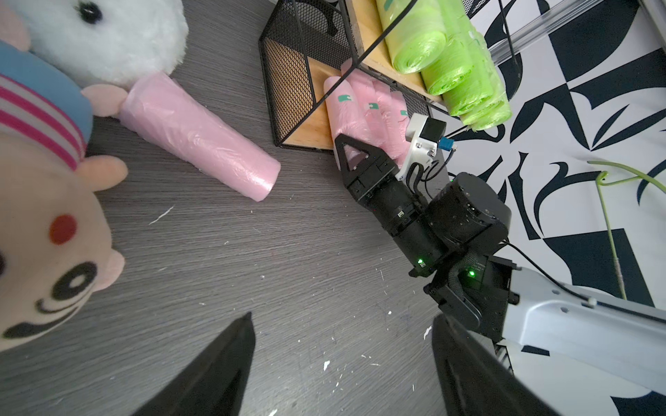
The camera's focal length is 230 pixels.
Operator: Were the pink roll at (x=160, y=111) exchanged with an item placed at the very middle of the picture, in which direction, left or right, would the pink roll at (x=160, y=111) be carried?
Robot: right
Operator: Which side of the plush doll at (x=116, y=42) is the midpoint between the plush doll at (x=116, y=42) and the green roll at (x=417, y=39), left or right?
Robot: right
Operator: For a person facing the camera, which one is on their left, the plush doll at (x=116, y=42) or the green roll at (x=417, y=39)?
Robot: the green roll
Operator: From the camera's view, to sweep the pink roll at (x=160, y=111) away from the gripper, do you sweep to the left?
Robot: yes
Operator: Picture a shutter sliding down over the image from the top. Which gets covered first: the plush doll at (x=116, y=42) or the pink roll at (x=160, y=111)?
Robot: the plush doll
Operator: Once the picture is rotated 180 degrees, which would have the smaller top-origin y pixel value, the pink roll at (x=160, y=111) or the green roll at (x=417, y=39)?
Robot: the pink roll
